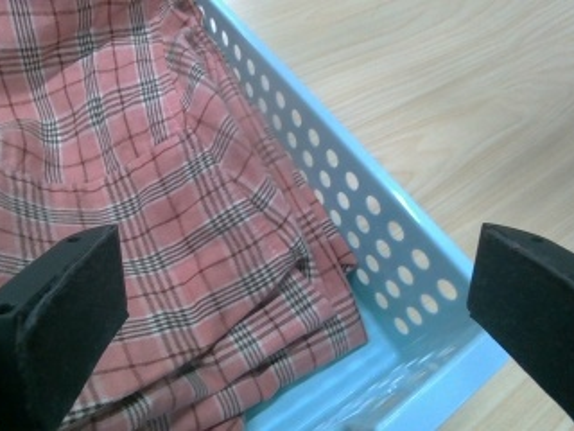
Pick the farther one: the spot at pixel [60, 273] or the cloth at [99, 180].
cloth at [99, 180]

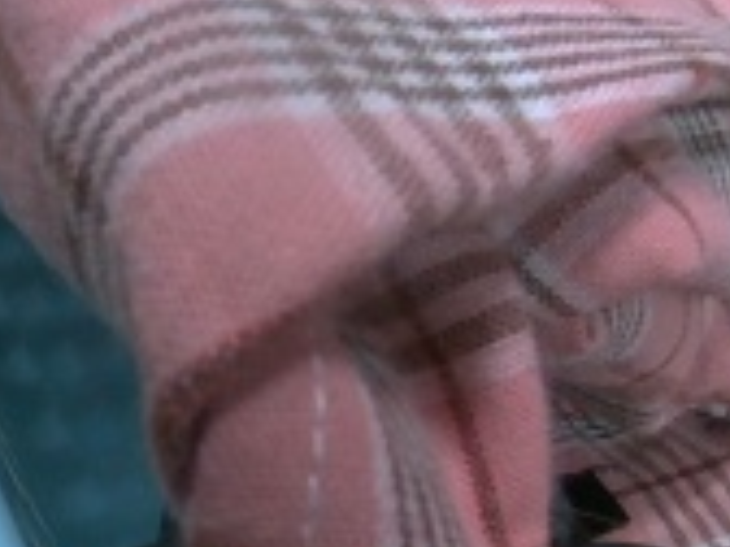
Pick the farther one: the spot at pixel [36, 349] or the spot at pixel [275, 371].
spot at pixel [36, 349]

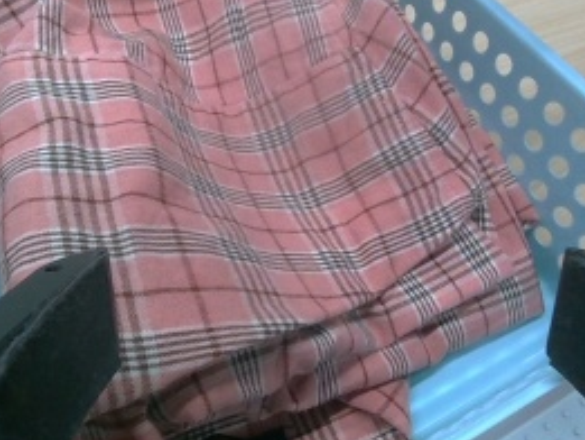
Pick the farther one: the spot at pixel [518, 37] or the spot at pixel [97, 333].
spot at pixel [518, 37]

